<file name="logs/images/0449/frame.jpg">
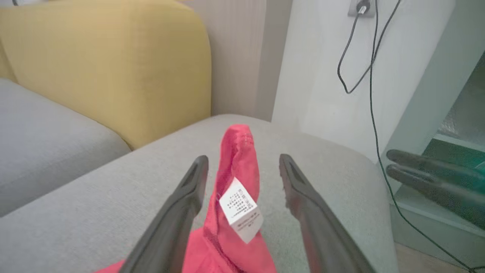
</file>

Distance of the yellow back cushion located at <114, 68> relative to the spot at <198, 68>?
0.241m.
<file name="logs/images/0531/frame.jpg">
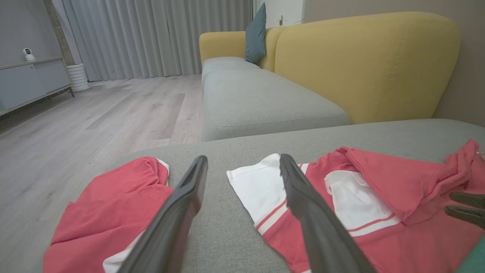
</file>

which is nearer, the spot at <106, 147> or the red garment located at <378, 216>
The red garment located at <378, 216>.
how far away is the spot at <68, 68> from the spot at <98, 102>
0.922m.
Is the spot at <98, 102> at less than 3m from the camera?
Yes.
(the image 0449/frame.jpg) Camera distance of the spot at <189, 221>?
0.076m.
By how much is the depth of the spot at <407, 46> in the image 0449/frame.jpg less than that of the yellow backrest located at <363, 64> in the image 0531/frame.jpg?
0.111m.
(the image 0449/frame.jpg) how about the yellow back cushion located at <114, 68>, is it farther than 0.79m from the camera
No.
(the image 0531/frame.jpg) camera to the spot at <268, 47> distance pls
1.653m.
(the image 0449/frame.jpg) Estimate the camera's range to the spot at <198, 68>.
0.605m.
